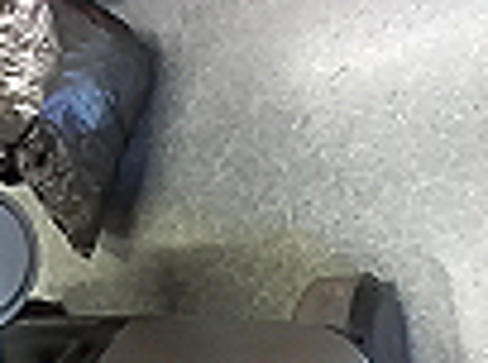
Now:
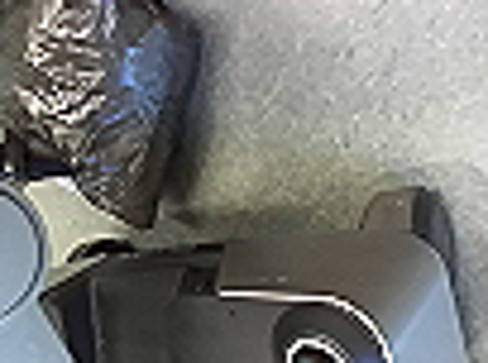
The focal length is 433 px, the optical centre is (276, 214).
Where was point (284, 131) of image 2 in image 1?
[232, 198]
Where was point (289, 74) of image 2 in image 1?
[241, 137]
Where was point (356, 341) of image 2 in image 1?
out of view
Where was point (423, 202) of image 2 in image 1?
[367, 295]
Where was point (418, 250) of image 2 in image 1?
[345, 356]
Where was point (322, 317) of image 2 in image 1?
out of view
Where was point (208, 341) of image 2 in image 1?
out of view
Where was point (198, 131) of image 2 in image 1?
[145, 189]
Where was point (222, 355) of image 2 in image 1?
out of view
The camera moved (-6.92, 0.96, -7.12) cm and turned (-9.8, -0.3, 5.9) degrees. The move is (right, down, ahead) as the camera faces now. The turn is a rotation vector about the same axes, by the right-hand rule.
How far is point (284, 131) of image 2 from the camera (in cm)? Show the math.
Match in image 1: (232, 198)
Lens distortion: small
With the camera's turn undone = (232, 198) rotated by (9.8, 0.3, -5.9) degrees = (228, 127)
Shift in x = 228 − 284 = -56 px
Pixels from centre = 228 − 276 = -48 px
Depth = (focal length × move right − pixels from centre × move ahead) / shift = (433 × (-6.92) − (-48) × (-7.12)) / (-56) = (-2996.36 − 341.76) / (-56) = -3338.12 / (-56) = 59.6 cm
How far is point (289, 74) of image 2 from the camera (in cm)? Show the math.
Match in image 1: (241, 137)
Lens distortion: small
With the camera's turn undone = (241, 137) rotated by (9.8, 0.3, -5.9) degrees = (230, 62)
Shift in x = 230 − 289 = -59 px
Pixels from centre = 230 − 276 = -46 px
Depth = (focal length × move right − pixels from centre × move ahead) / shift = (433 × (-6.92) − (-46) × (-7.12)) / (-59) = (-2996.36 − 327.52) / (-59) = -3323.88 / (-59) = 56.3 cm
